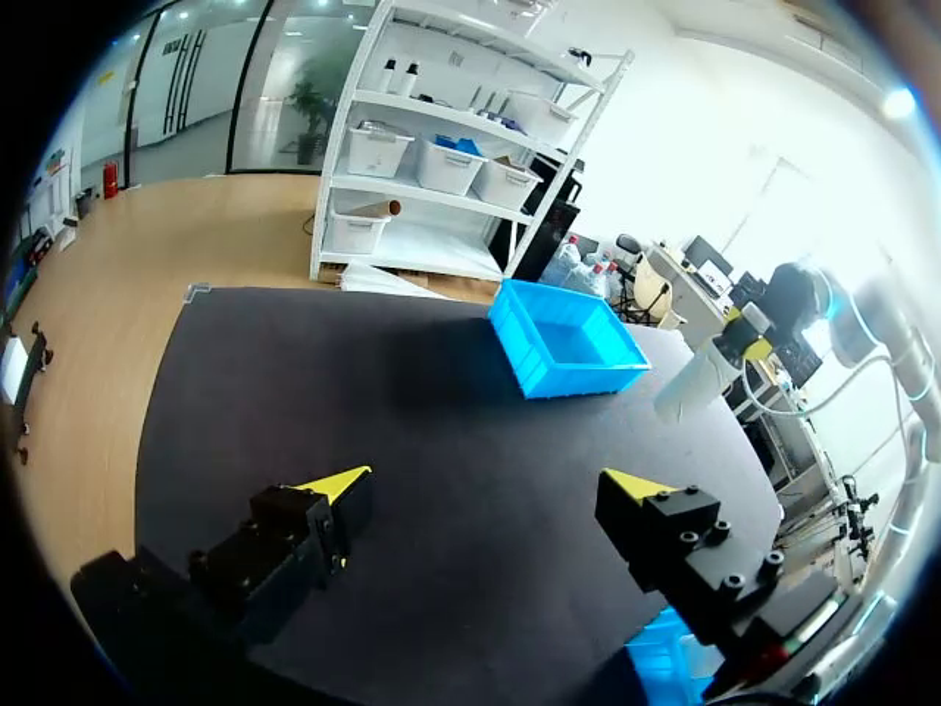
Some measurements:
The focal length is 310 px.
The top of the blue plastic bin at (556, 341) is 7 cm above the table.
